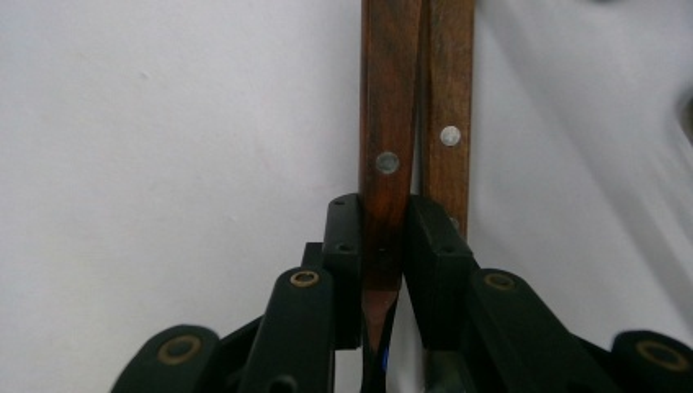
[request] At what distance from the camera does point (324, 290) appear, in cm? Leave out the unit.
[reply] 6.5
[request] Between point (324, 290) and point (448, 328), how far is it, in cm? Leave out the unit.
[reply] 2.7
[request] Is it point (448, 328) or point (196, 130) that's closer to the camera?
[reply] point (448, 328)
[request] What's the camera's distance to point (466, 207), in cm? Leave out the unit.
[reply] 9.1
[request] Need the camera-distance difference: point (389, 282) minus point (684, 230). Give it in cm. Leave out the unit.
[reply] -2.5
